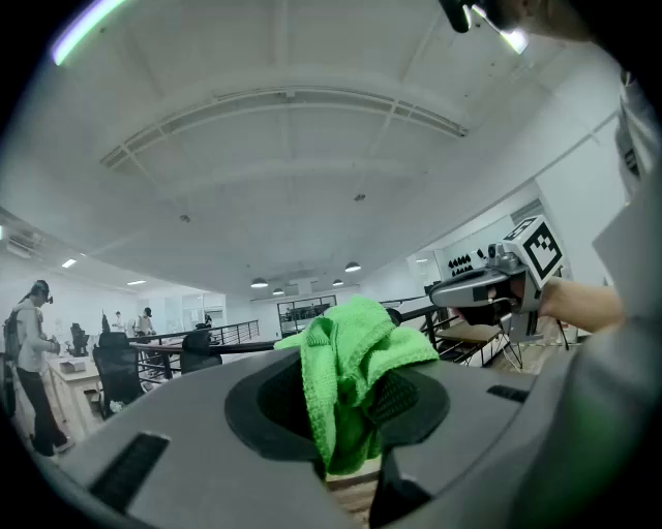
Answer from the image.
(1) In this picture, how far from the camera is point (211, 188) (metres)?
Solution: The camera is 2.28 m from point (211, 188).
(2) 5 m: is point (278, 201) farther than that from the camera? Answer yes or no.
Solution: No.
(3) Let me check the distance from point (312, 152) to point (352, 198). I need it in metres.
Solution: Straight line: 1.36 m.
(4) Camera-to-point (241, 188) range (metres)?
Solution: Close to 2.51 m.
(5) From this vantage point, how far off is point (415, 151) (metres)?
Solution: Close to 2.34 m.
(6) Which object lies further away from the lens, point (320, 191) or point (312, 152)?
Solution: My answer is point (320, 191).
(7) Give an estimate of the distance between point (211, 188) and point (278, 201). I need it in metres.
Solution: Around 1.34 m, point to point.
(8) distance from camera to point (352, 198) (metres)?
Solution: Approximately 3.30 m.
